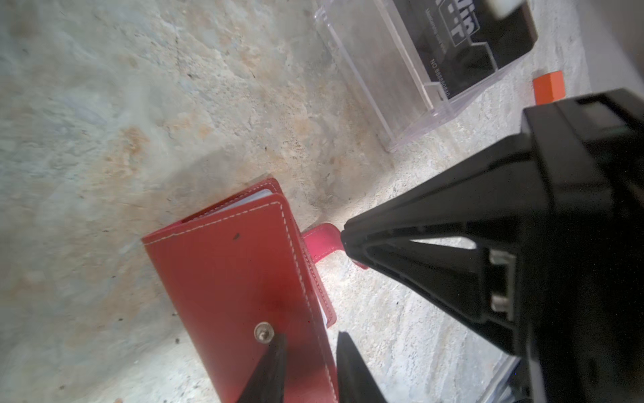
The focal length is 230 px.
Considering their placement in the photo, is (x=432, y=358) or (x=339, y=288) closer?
(x=339, y=288)

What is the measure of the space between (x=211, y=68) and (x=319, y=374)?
0.162 m

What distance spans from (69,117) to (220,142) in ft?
0.221

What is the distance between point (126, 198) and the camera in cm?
11.6

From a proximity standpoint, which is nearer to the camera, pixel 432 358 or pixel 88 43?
pixel 88 43

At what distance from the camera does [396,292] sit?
18.9 cm

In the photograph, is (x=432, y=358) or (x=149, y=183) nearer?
(x=149, y=183)

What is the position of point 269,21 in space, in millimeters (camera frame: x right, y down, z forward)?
(-27, -117, 146)

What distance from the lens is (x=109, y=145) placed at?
114 millimetres

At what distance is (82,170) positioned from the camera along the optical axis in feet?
0.359

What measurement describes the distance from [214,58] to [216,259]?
11.3 centimetres

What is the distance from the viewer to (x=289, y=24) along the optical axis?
0.152 m

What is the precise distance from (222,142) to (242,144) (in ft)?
0.037

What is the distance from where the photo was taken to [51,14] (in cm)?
10.6

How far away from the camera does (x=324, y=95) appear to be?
0.162 meters

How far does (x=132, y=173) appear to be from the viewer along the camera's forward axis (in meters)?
0.117

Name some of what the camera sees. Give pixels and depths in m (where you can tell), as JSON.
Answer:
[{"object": "clear plastic box", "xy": [383, 70]}, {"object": "red card holder", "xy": [226, 272]}, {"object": "small orange block", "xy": [548, 87], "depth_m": 0.271}, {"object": "snap stud", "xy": [262, 331], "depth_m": 0.096}]

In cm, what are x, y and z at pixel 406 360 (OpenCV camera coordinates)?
(8.2, 11.9, 19.4)
